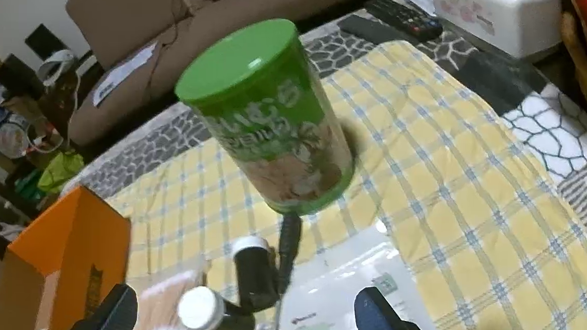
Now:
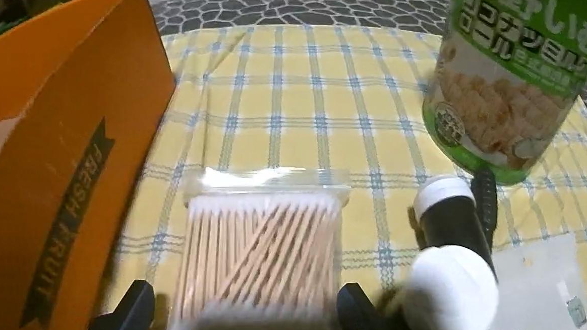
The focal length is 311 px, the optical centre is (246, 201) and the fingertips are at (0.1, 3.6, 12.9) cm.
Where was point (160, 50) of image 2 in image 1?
[113, 214]
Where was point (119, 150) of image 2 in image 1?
[107, 275]
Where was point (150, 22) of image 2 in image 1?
[99, 202]
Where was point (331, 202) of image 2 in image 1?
[192, 273]
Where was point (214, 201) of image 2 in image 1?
[147, 290]
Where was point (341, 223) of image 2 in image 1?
[205, 280]
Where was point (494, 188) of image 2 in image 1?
[295, 222]
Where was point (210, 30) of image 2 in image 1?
[147, 174]
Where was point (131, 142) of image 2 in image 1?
[112, 269]
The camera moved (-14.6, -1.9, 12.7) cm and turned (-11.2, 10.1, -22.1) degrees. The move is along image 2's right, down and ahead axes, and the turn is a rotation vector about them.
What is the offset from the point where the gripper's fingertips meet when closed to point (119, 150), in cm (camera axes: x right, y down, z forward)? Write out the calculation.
In image 1: (107, 275)
Lens distortion: too large to triangulate
Depth ≈ 15.3 cm
Right of the camera ≈ -6.7 cm
Down from the camera ≈ -2.7 cm
Offset = (right, down, depth) − fingertips = (-6.7, -2.7, 15.3) − (0.1, 3.6, 12.9) = (-6.8, -6.3, 2.4) cm
Would the fingertips close on that exact spot? no
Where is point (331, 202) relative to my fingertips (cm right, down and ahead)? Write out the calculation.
In image 1: (192, 273)
Lens distortion: small
With the camera's turn undone = (192, 273) rotated by (11.2, -10.1, 22.1) degrees = (123, 177)
Disparity in x = 123 − 331 = -208 px
Pixels from centre = 123 − 246 = -123 px
Depth = (focal length × move right − pixels from centre × move ahead) ÷ disparity = (311 × (-14.6) − (-123) × 12.7) ÷ (-208) = (-4540.6 − (-1562.1)) ÷ (-208) = -2978.5 ÷ (-208) = 14.3 cm
Right of the camera = (x − centre x) × depth ÷ focal length = (331 − 246) × 14.3 ÷ 311 = 3.9 cm
Down from the camera = (y − centre y) × depth ÷ focal length = (202 − 201) × 14.3 ÷ 311 = 0.0 cm
Offset = (right, down, depth) − fingertips = (3.9, 0.0, 14.3) − (0.1, 3.6, 12.9) = (3.8, -3.6, 1.4) cm
Would the fingertips close on that exact spot? no
